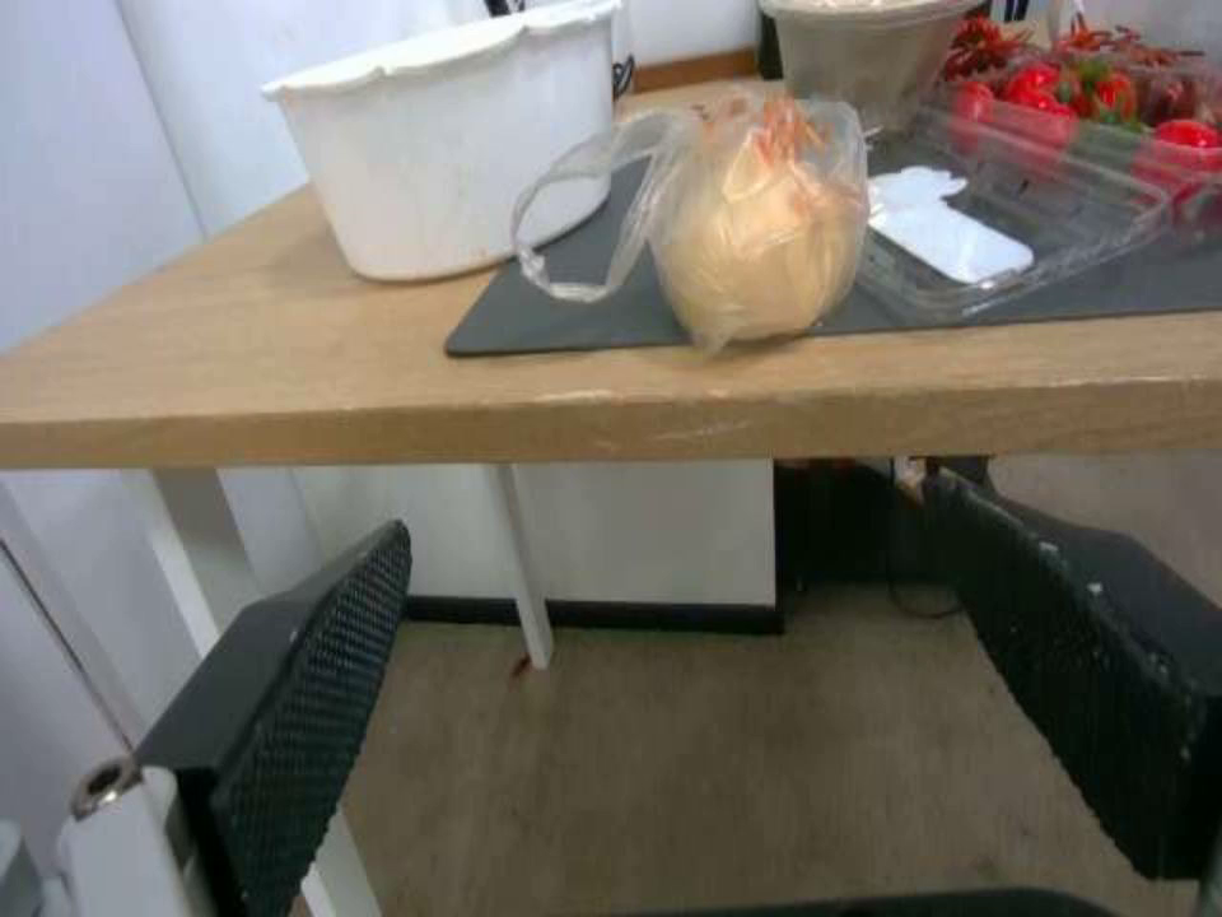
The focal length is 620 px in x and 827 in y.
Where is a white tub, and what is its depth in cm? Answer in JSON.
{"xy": [421, 135], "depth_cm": 32.6}
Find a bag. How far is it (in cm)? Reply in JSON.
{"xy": [749, 212], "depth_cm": 22.2}
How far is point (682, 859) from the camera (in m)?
0.833
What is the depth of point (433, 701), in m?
1.092
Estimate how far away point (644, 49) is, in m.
0.763
